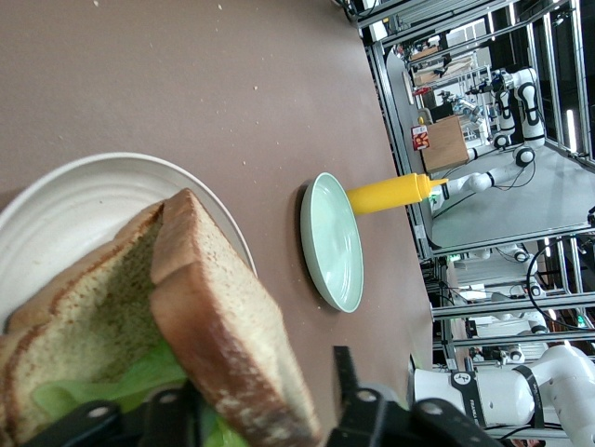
**Say which is nearer to the lens: the spot at pixel (x=284, y=157) or the spot at pixel (x=388, y=367).
[A] the spot at pixel (x=284, y=157)
[B] the spot at pixel (x=388, y=367)**
[A]

**Give me the range from the camera to the spot at pixel (x=158, y=420).
[A] 4.0 inches
[B] 8.6 inches
[C] 18.4 inches
[D] 1.9 inches**
[A]

**depth from camera for the spot at pixel (x=552, y=183)
[A] 94.0 inches
[B] 152.9 inches**
[A]

**Find the distance between the spot at pixel (x=27, y=245) and the camera.
[A] 2.1 inches
[B] 1.2 inches
[C] 3.8 inches
[D] 6.7 inches**
[D]

**Camera-to-spot at pixel (x=342, y=332) range?
[A] 35.5 inches
[B] 12.5 inches
[C] 7.4 inches
[D] 21.1 inches**
[D]

